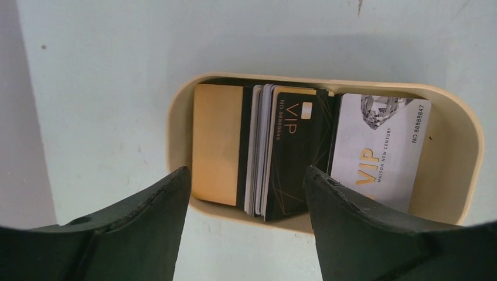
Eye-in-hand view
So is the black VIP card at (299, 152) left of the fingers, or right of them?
right
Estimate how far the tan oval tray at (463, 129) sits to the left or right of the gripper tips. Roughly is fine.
right: 121 mm
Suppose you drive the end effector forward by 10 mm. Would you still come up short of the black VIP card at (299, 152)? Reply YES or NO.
YES
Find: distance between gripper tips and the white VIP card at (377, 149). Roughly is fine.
92 mm
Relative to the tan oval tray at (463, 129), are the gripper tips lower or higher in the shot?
lower
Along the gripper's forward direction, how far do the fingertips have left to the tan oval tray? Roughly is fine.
12 mm
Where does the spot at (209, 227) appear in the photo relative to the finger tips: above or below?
below
